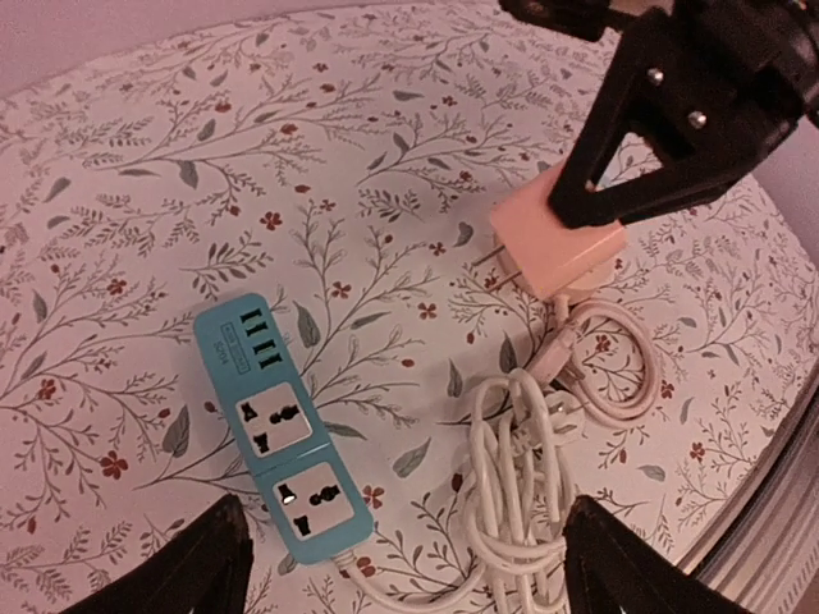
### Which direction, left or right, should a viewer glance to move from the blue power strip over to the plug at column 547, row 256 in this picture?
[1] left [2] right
2

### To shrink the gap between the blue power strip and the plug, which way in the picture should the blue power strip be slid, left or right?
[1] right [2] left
1

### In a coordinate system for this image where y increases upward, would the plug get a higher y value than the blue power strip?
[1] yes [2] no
1

